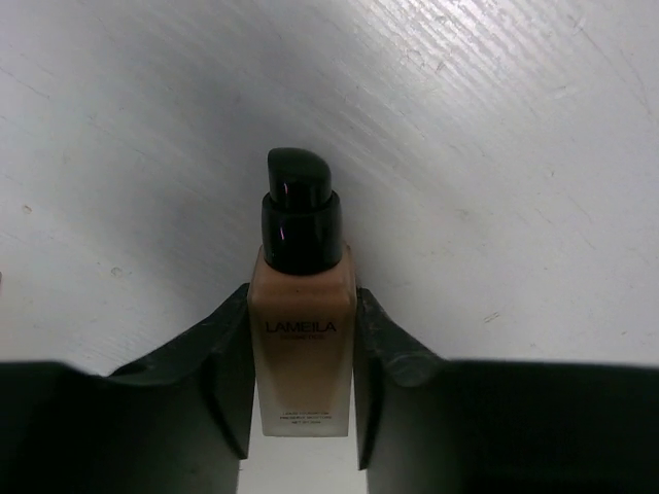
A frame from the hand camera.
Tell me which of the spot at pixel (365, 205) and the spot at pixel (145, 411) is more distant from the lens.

the spot at pixel (365, 205)

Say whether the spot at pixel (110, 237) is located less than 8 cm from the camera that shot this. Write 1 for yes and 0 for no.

0

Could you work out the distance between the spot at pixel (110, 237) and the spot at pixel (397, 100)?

around 10.6 cm

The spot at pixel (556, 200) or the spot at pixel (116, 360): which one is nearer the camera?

the spot at pixel (556, 200)

